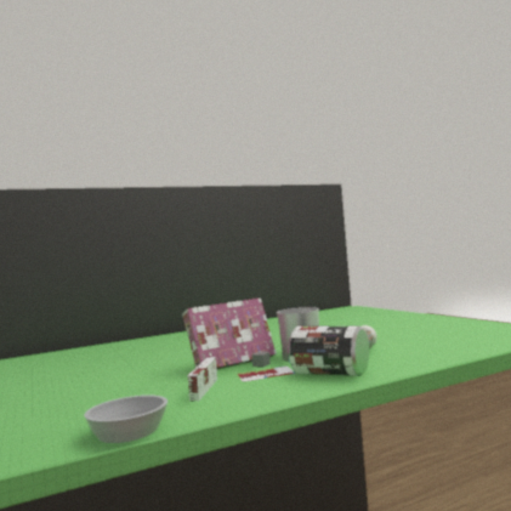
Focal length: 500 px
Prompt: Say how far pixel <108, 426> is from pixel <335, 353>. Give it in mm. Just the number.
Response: 326

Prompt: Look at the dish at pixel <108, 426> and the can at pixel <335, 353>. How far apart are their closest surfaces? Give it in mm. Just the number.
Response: 214

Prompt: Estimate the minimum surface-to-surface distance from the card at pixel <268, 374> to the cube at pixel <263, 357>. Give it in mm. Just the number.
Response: 16

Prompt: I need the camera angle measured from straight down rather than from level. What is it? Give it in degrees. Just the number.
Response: 89

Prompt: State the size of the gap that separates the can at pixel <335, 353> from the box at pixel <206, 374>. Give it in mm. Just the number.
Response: 118

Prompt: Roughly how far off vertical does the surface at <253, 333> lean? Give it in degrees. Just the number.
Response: 24

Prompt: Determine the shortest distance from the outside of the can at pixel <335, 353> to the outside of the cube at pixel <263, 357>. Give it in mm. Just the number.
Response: 77

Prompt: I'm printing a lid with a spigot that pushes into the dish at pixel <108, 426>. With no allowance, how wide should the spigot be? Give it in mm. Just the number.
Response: 84

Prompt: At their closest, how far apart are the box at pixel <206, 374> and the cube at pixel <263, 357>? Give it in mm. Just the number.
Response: 85

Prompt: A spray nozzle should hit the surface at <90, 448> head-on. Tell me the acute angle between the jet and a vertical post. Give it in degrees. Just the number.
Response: 1

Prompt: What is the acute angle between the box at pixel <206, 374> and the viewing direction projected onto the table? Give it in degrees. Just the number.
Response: 9

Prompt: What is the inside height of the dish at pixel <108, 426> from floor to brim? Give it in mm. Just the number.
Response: 25

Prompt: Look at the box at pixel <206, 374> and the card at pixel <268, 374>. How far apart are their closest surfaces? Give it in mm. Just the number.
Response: 35

